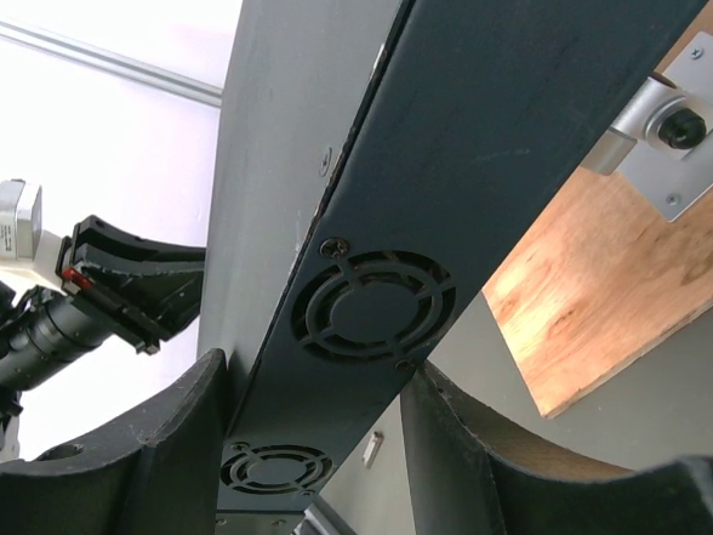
In the left-right direction, the small metal bracket near (673, 177) is displaced from the claw by 247 mm right.
From the fingertips, the distance to the wooden board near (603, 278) comes to 313 mm.
Moving straight along its axis, the tool tip reaches the level of the small metal bracket near (673, 177) after 196 mm.
